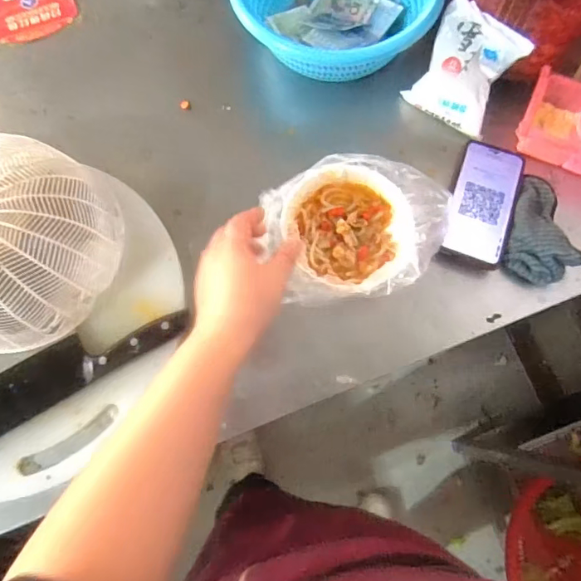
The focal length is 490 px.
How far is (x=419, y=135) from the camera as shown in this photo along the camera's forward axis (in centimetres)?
64.5

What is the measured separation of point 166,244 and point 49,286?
0.136m

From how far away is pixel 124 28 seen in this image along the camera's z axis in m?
0.687

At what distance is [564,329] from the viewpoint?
4.580 feet

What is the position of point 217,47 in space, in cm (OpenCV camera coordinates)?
(-10.1, -34.0, 67.3)

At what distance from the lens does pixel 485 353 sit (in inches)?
52.66

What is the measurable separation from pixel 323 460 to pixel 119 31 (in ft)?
3.601

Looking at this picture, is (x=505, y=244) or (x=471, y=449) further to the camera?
(x=471, y=449)

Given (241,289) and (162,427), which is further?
(241,289)

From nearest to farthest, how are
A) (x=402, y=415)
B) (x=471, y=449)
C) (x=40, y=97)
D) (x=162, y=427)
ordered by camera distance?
(x=162, y=427)
(x=40, y=97)
(x=471, y=449)
(x=402, y=415)

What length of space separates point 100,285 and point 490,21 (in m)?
0.531

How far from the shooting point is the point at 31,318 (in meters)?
0.514

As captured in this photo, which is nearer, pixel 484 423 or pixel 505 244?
pixel 505 244

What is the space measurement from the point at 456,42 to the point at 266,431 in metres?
1.057

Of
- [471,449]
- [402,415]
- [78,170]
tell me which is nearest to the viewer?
[78,170]

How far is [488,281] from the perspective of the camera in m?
0.573

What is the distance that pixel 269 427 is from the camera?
1.329 meters

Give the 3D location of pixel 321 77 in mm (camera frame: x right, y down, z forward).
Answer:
(42, -281, 629)

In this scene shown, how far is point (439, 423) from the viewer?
1307mm

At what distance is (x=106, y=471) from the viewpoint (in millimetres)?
330

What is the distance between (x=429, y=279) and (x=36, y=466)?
0.479 meters

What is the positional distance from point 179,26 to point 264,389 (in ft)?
1.704

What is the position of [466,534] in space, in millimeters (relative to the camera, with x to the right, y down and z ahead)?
(454, 624, 1264)
